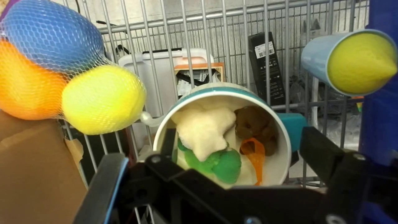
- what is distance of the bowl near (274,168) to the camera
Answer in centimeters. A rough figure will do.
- Looks like 21 cm.
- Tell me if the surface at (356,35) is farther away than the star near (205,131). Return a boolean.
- false
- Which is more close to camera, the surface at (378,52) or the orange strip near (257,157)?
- The closer one is the surface at (378,52).
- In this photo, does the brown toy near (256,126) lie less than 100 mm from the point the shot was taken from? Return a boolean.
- false
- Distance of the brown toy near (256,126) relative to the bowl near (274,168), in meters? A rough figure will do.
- 0.04 m
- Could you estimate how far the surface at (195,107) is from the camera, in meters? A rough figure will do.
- I'd estimate 0.23 m.
